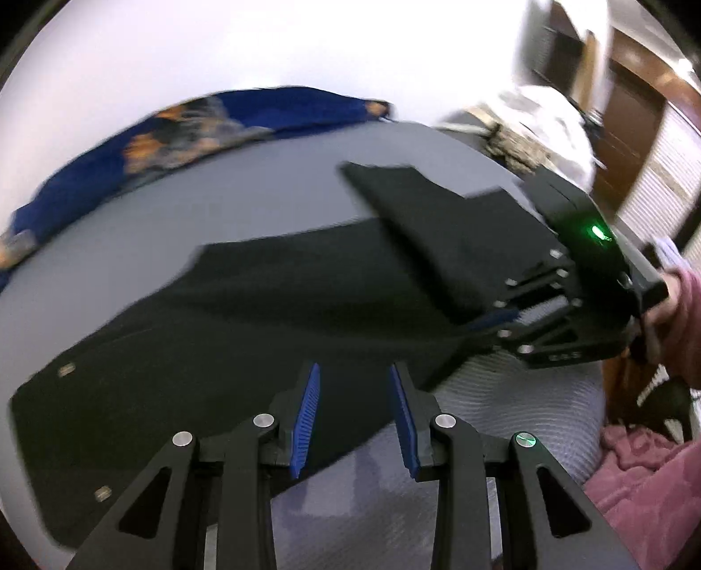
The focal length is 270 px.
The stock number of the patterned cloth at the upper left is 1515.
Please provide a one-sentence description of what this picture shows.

A pair of black pants lies on a grey padded surface resembling a bed, with a blue floral cloth behind it, gripper jaws in the foreground and another gripper device held by a person at the right.

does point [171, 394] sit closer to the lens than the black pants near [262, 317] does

yes

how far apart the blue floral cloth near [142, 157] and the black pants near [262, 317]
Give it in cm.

about 38.5 centimeters

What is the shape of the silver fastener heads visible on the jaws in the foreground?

Round.

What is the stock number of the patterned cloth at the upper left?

1515.

